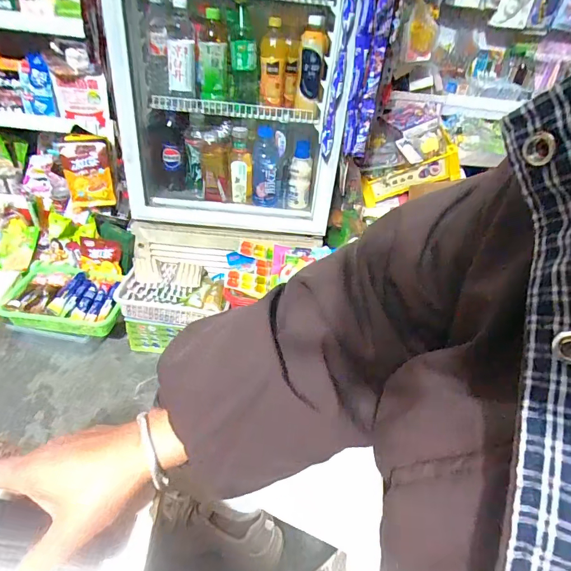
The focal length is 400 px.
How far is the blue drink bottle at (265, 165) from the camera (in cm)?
108.9
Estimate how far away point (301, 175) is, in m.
1.07
